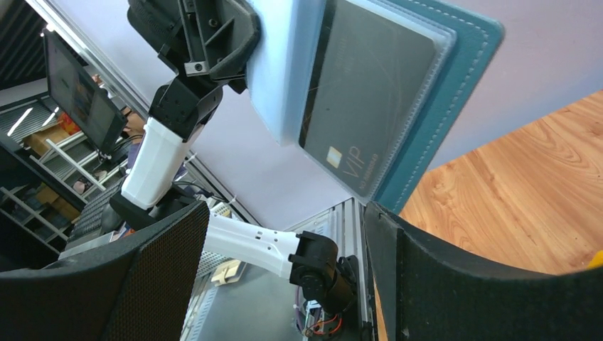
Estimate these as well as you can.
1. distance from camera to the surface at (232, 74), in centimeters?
The surface at (232, 74) lies at roughly 22.9cm from the camera.
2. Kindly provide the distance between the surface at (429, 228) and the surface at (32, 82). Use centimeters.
Between the surface at (429, 228) and the surface at (32, 82), the distance is 503.9cm.
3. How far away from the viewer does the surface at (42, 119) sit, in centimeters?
In this image, the depth of the surface at (42, 119) is roughly 383.4cm.
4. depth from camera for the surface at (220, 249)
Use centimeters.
The surface at (220, 249) sits 50.4cm from the camera.
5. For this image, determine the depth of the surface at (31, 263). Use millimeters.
Looking through the camera, the surface at (31, 263) is about 3560mm away.
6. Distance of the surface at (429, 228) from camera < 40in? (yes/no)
yes
